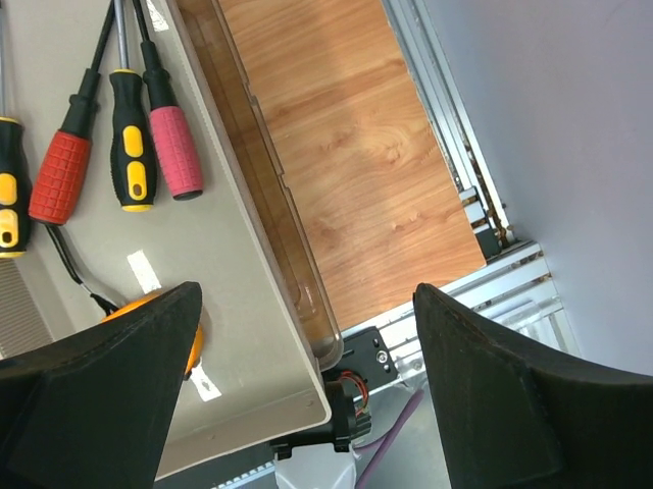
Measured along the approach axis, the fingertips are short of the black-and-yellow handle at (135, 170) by 3.9 inches.
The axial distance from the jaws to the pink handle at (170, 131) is 4.7 inches.
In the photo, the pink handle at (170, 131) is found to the left of the gripper.
